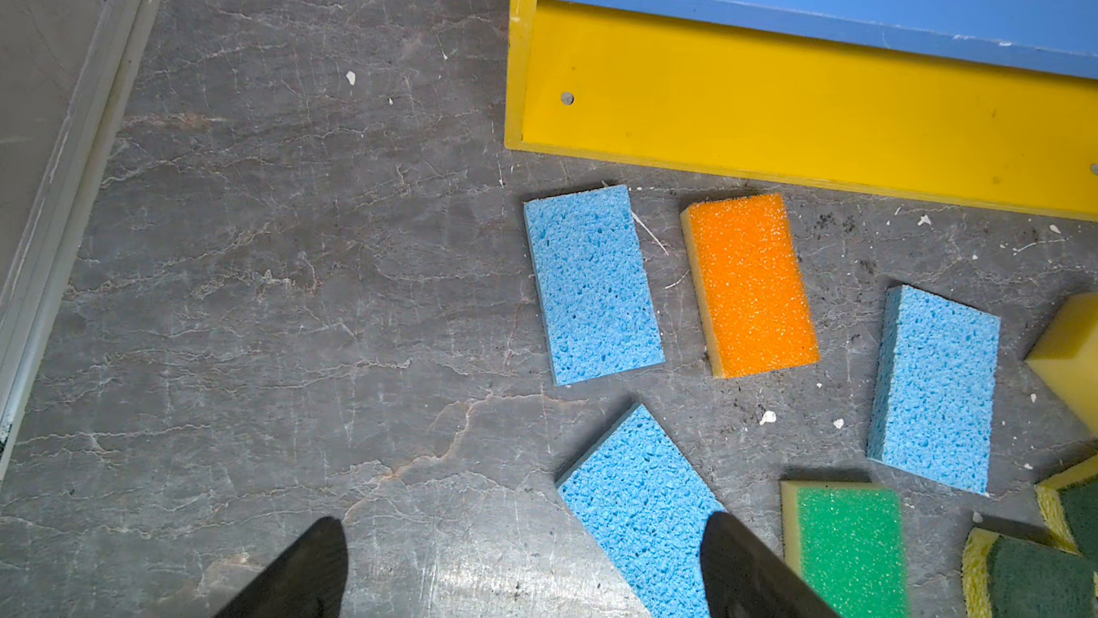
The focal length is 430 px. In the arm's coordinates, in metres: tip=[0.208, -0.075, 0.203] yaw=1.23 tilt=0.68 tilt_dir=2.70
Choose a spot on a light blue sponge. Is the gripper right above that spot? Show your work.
Light blue sponge: at (928, 435)
Spot straight below the gripper: (496, 448)
Gap right in the picture ~ 0.293 m
Gap up in the picture ~ 0.004 m
Picture right, in the arm's axes = (cos(yaw), sin(yaw)) = (cos(1.23), sin(1.23)) = (0.334, 0.942)
Picture up, in the arm's axes = (-sin(yaw), cos(yaw)) = (-0.942, 0.334)
Move = gap right * picture right + gap up * picture up = 0.293 * (0.334, 0.942) + 0.004 * (-0.942, 0.334) = (0.094, 0.277) m
Target = tip + move = (0.208, -0.075) + (0.094, 0.277) = (0.302, 0.202) m
Length of the move = sqrt(0.094**2 + 0.277**2) = 0.293 m
Lined up (within 0.02 m)? 0.293 >= 0.02, so no
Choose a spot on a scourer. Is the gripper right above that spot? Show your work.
Scourer: at (739, 242)
Spot straight below the gripper: (496, 448)
Gap right in the picture ~ 0.167 m
Gap up in the picture ~ 0.128 m
Picture right, in the arm's axes = (cos(yaw), sin(yaw)) = (cos(1.23), sin(1.23)) = (0.334, 0.942)
Picture up, in the arm's axes = (-sin(yaw), cos(yaw)) = (-0.942, 0.334)
Move = gap right * picture right + gap up * picture up = 0.167 * (0.334, 0.942) + 0.128 * (-0.942, 0.334) = (-0.065, 0.200) m
Target = tip + move = (0.208, -0.075) + (-0.065, 0.200) = (0.143, 0.125) m
Length of the move = sqrt((-0.065)**2 + 0.200**2) = 0.210 m
Lined up (within 0.02 m)? 0.210 >= 0.02, so no
